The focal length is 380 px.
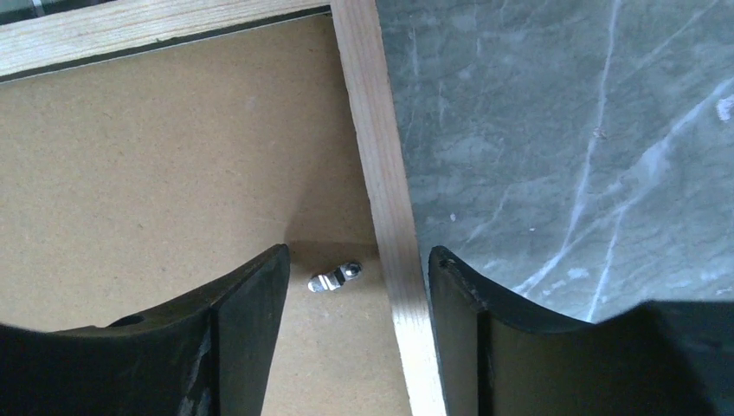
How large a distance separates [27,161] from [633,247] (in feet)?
0.838

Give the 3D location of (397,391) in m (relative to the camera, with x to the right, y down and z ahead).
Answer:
(0.011, 0.084, 0.171)

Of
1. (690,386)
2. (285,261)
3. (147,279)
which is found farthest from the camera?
(147,279)

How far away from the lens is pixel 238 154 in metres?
0.146

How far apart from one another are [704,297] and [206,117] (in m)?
0.228

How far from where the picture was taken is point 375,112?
0.130 meters

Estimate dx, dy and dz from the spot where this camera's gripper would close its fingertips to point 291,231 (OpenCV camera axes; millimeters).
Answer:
(-28, -8, 4)

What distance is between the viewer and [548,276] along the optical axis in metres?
0.166

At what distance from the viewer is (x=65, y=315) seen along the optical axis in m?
0.162

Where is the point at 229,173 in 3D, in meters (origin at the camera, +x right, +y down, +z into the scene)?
(-0.057, -0.013, 0.148)

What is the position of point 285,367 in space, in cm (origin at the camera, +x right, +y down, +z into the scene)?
(-4.0, 7.3, 16.8)

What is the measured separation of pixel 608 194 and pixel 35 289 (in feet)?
0.812

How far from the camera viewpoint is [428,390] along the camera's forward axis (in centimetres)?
15.7

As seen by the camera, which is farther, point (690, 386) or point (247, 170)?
point (247, 170)

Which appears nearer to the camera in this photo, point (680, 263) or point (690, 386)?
point (690, 386)

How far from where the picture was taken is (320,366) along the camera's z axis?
0.550 feet

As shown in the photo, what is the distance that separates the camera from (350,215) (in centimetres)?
15.1

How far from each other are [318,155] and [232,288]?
0.066m

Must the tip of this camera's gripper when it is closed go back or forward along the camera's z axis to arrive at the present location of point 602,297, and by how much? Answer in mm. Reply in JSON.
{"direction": "forward", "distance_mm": 19}

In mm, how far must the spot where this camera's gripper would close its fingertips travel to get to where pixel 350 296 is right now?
23

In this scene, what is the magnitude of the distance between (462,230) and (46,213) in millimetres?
174

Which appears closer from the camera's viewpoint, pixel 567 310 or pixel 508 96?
pixel 508 96

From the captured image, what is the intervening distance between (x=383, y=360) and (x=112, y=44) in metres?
0.161

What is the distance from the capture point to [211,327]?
7.6 centimetres

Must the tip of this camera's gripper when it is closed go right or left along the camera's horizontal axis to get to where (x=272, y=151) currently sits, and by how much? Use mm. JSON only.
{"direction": "left", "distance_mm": 34}

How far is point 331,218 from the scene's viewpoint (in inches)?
5.96

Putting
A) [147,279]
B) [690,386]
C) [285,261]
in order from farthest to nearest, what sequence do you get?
[147,279] > [285,261] > [690,386]
